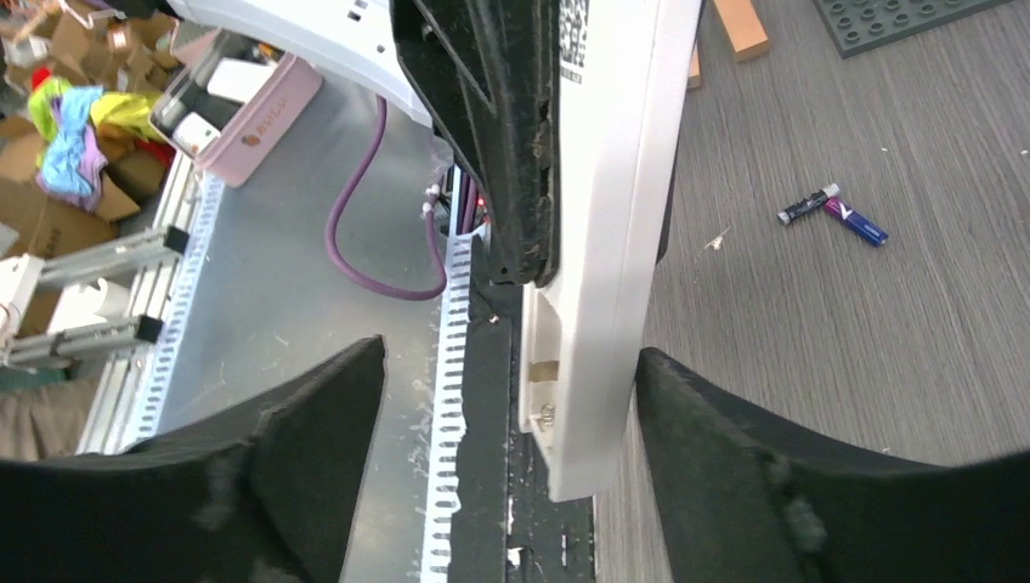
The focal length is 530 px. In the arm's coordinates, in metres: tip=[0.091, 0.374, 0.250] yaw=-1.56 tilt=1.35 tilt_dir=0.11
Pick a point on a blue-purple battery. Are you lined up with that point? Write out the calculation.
Blue-purple battery: pixel (860, 225)
Going straight down, the gripper lands at: (647, 462)
Error right in the image ~ 0.155 m
Error up in the image ~ 0.138 m
Image right, in the arm's axes = (cos(yaw), sin(yaw)) = (cos(-1.56), sin(-1.56)) = (0.011, -1.000)
Image up, in the arm's axes = (-sin(yaw), cos(yaw)) = (1.000, 0.011)
Move = error right * image right + error up * image up = 0.155 * (0.011, -1.000) + 0.138 * (1.000, 0.011) = (0.140, -0.153) m
New position = tip + move = (0.091, 0.374) + (0.140, -0.153) = (0.231, 0.221) m
Distance to move = sqrt(0.140**2 + (-0.153)**2) = 0.207 m
Lined up (within 0.02 m)? 0.207 >= 0.02, so no
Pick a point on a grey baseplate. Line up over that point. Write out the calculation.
Grey baseplate: pixel (867, 23)
Going straight down, the gripper lands at: (647, 462)
Error right in the image ~ 0.199 m
Error up in the image ~ 0.305 m
Image right, in the arm's axes = (cos(yaw), sin(yaw)) = (cos(-1.56), sin(-1.56)) = (0.011, -1.000)
Image up, in the arm's axes = (-sin(yaw), cos(yaw)) = (1.000, 0.011)
Move = error right * image right + error up * image up = 0.199 * (0.011, -1.000) + 0.305 * (1.000, 0.011) = (0.307, -0.196) m
New position = tip + move = (0.091, 0.374) + (0.307, -0.196) = (0.398, 0.178) m
Distance to move = sqrt(0.307**2 + (-0.196)**2) = 0.364 m
Already lined up (within 0.02 m)? 0.364 >= 0.02, so no
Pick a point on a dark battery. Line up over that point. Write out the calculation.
Dark battery: pixel (799, 209)
Going straight down, the gripper lands at: (647, 462)
Error right in the image ~ 0.123 m
Error up in the image ~ 0.160 m
Image right, in the arm's axes = (cos(yaw), sin(yaw)) = (cos(-1.56), sin(-1.56)) = (0.011, -1.000)
Image up, in the arm's axes = (-sin(yaw), cos(yaw)) = (1.000, 0.011)
Move = error right * image right + error up * image up = 0.123 * (0.011, -1.000) + 0.160 * (1.000, 0.011) = (0.161, -0.121) m
New position = tip + move = (0.091, 0.374) + (0.161, -0.121) = (0.252, 0.253) m
Distance to move = sqrt(0.161**2 + (-0.121)**2) = 0.201 m
Already lined up (within 0.02 m)? 0.201 >= 0.02, so no
